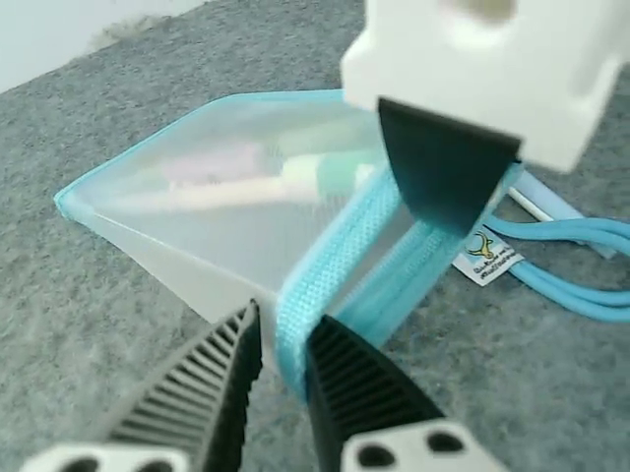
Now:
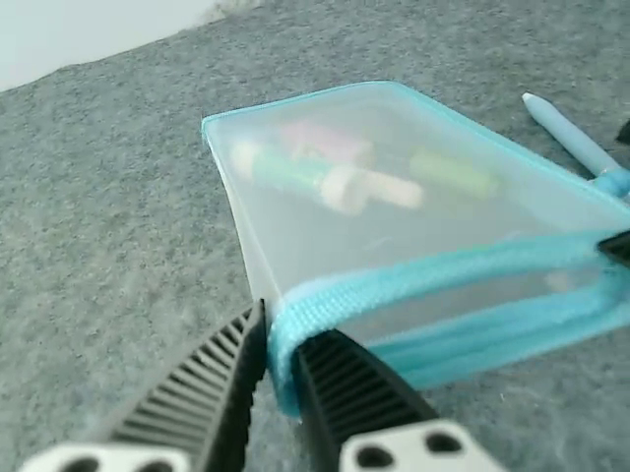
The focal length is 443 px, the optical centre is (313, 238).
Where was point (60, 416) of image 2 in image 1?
out of view
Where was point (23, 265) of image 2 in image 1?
out of view
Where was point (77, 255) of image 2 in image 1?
out of view
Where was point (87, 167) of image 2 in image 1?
out of view
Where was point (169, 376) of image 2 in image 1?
on the gripper
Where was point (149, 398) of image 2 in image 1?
on the gripper
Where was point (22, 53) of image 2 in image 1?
out of view
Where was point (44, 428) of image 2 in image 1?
out of view
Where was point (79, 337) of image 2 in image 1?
out of view
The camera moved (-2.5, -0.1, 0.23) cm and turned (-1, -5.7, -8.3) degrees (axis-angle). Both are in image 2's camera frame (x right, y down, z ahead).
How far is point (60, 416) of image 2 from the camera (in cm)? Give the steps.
Same point in image 1: out of view, so can't triangulate
Depth by eye ≈ 19.4 cm
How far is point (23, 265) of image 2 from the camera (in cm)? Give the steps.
Same point in image 1: out of view, so can't triangulate
Depth by eye ≈ 24.5 cm
